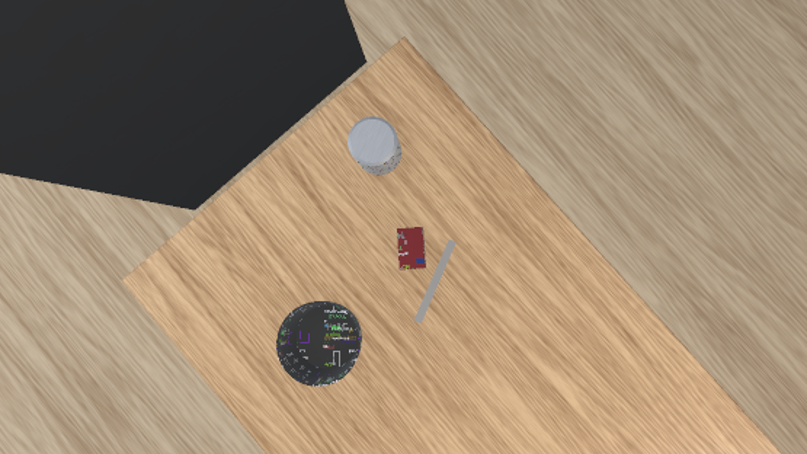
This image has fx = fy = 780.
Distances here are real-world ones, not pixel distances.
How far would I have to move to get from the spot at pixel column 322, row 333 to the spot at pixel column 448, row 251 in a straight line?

216 millimeters

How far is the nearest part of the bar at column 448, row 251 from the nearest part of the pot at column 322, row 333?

76 millimeters

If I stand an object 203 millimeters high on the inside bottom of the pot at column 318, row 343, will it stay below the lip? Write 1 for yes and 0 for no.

0

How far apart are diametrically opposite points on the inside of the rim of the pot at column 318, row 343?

105 millimeters

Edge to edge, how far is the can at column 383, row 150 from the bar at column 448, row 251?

129 millimeters

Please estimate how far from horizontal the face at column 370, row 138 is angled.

0°

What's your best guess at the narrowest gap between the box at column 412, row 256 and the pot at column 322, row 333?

87 millimeters

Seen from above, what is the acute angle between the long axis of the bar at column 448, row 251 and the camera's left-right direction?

66°

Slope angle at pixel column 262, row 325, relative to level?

0°

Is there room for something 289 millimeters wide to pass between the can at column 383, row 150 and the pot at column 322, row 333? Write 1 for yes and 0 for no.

0

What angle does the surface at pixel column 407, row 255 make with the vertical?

90°

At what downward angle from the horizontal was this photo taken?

87°

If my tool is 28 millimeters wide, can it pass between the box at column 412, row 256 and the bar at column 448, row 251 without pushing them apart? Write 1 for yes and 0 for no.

0

